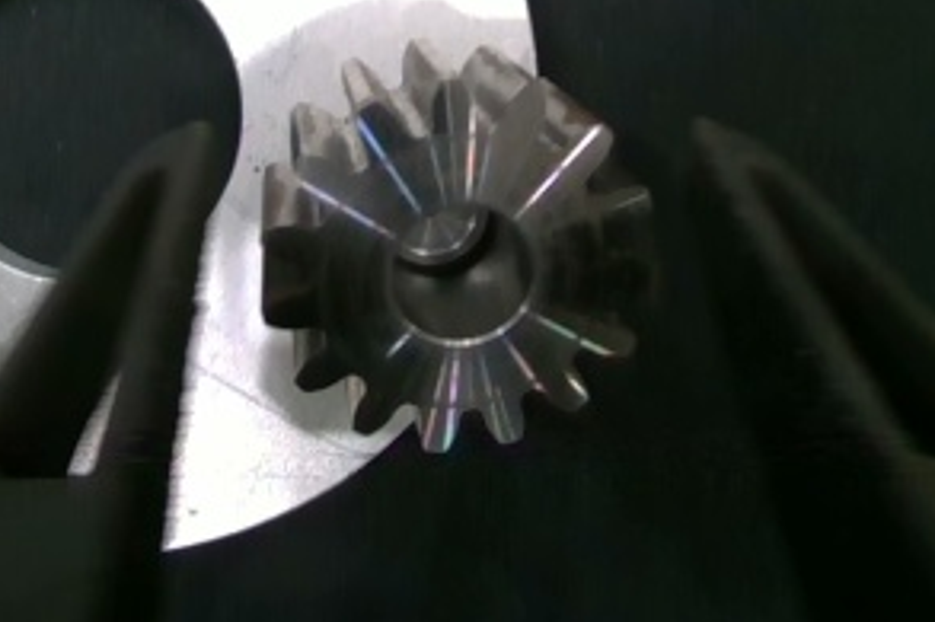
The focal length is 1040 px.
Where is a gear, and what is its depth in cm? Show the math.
Pixel: (457, 250)
Edges: (266, 245), (649, 245)
Size in pixels = 649 - 266 = 383 px
True size ≈ 4.1 cm
Depth = focal length × true size / size in pixels = 1040 × 4.1 / 383 = 11.1 cm
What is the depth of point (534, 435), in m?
0.165
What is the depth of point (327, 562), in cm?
16.8
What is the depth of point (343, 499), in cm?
16.7
